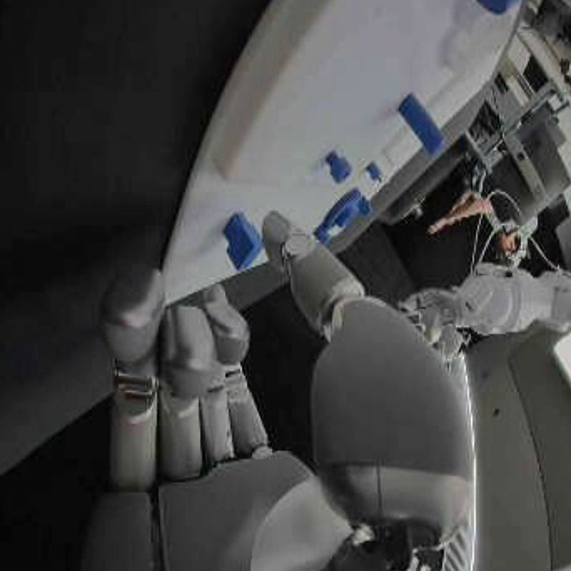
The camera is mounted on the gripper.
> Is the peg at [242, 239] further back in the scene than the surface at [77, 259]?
Yes.
